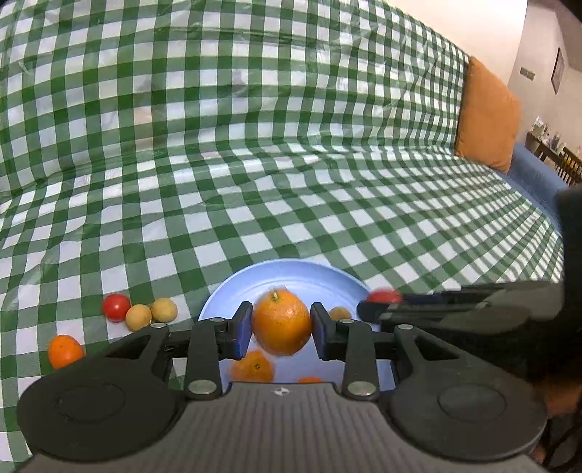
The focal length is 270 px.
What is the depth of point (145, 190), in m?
0.386
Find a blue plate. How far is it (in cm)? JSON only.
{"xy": [314, 281], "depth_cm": 31.1}
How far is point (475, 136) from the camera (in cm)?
82.9
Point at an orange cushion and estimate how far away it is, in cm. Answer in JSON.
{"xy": [490, 109], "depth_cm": 77.0}
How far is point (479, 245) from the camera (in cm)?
46.5
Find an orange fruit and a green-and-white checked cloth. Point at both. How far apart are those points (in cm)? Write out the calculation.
Orange fruit: at (282, 321), depth ≈ 13.2 cm
Green-and-white checked cloth: at (176, 145), depth ≈ 46.8 cm
Offset in the image plane ≈ 30.5 cm
Depth offset = 46.8 − 13.2 = 33.6 cm
Total distance = √(offset in the image plane² + depth offset²) = √(30.5² + 33.6²) = 45.4 cm
